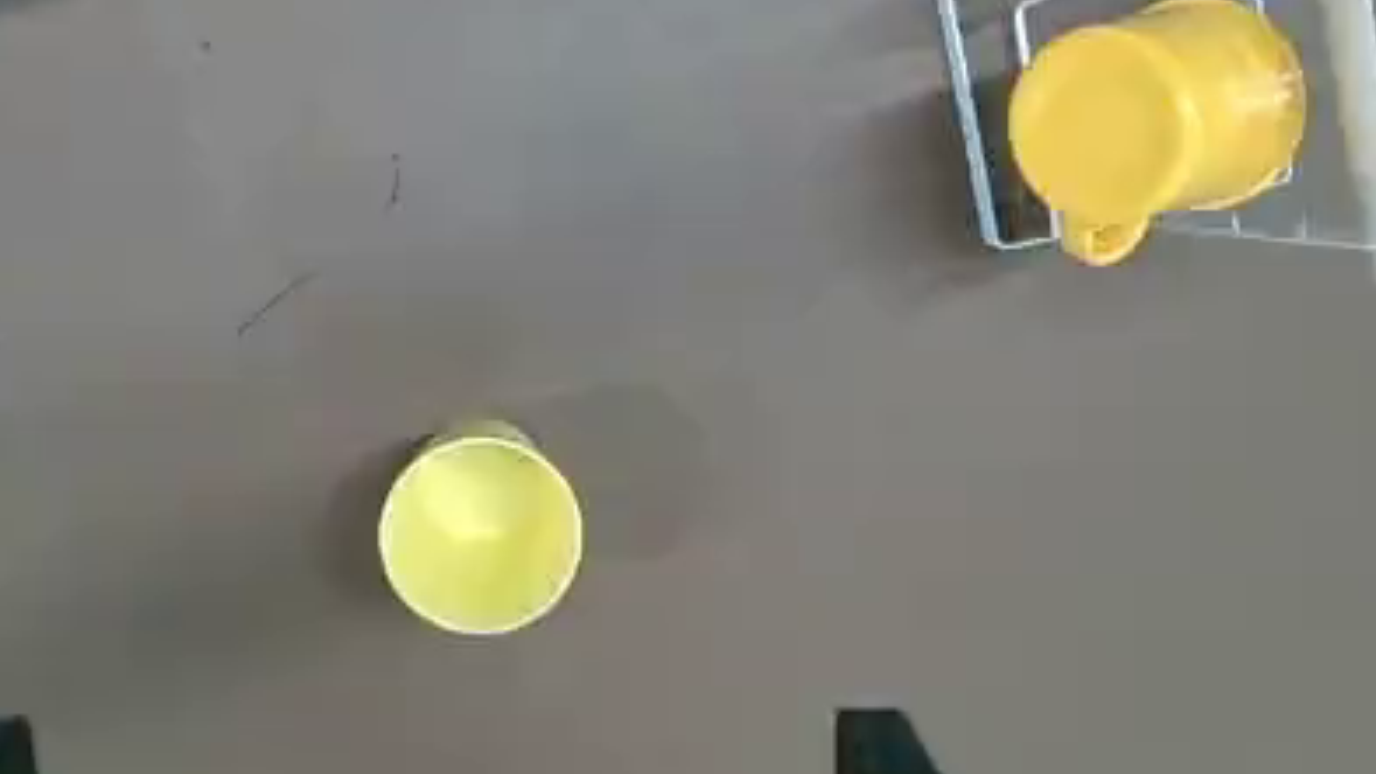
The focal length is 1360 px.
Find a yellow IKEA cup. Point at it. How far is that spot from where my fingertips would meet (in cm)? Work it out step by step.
Where the fingertips would meet: pixel (448, 719), depth ≈ 15.6 cm
Yellow IKEA cup: pixel (481, 530), depth ≈ 58.5 cm
Ahead = object depth - fingertip depth = 58.5 - 15.6 = 42.9 cm
Right of the fingertips ≈ -0.9 cm
Down from the fingertips ≈ 6.9 cm
Straight-line distance = √(ahead² + right² + down²) = √(42.9² + (-0.9)² + 6.9²) = 43.5 cm
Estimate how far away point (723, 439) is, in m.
0.592
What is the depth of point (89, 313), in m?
0.581
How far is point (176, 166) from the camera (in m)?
0.577
